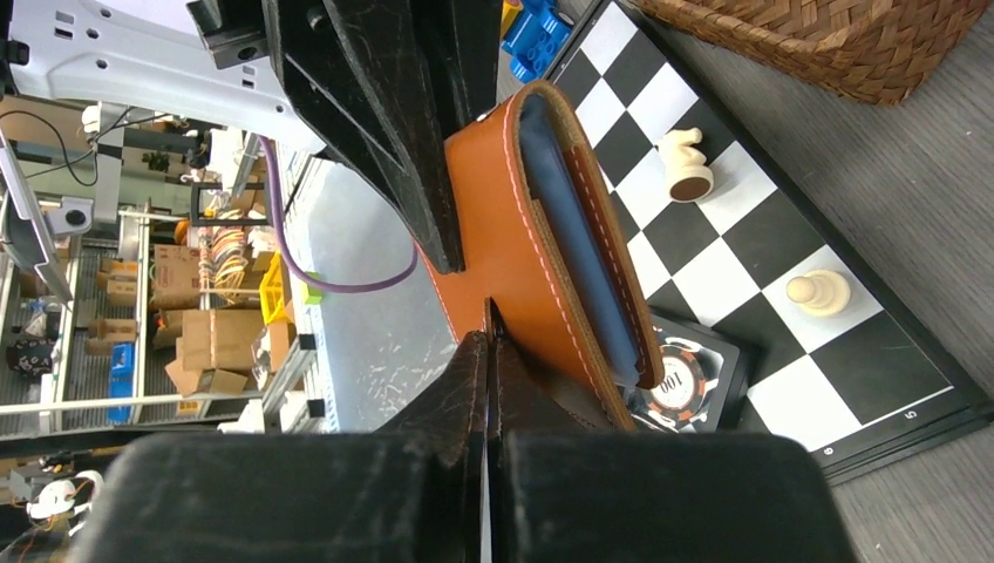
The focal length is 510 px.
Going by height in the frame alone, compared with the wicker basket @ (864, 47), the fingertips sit lower.
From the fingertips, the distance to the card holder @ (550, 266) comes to 50mm.
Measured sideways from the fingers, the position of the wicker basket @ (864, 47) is 145mm to the right.
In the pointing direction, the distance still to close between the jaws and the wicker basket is 113mm.
